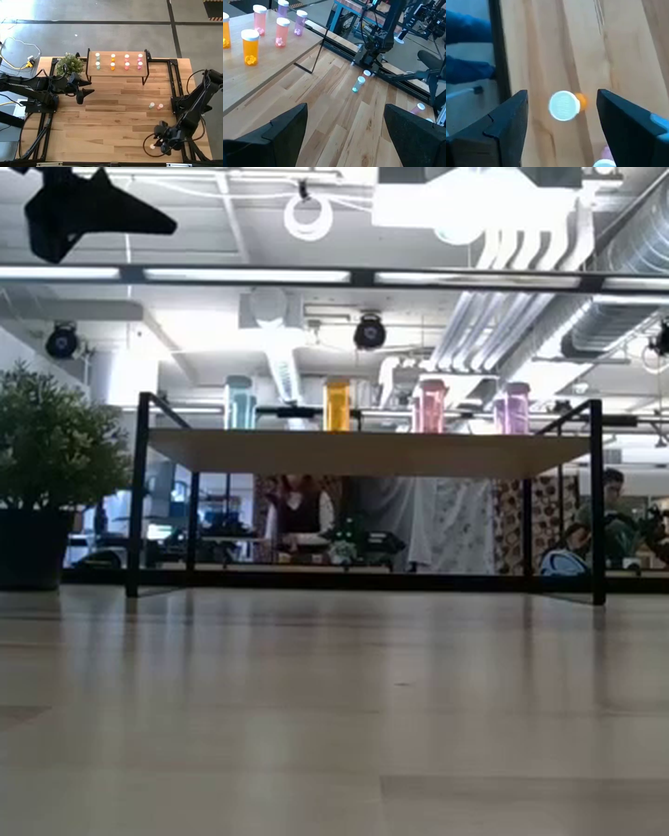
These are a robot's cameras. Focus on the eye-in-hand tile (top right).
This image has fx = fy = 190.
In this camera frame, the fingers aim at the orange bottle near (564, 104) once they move down.
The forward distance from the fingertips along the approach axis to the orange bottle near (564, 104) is 5.1 centimeters.
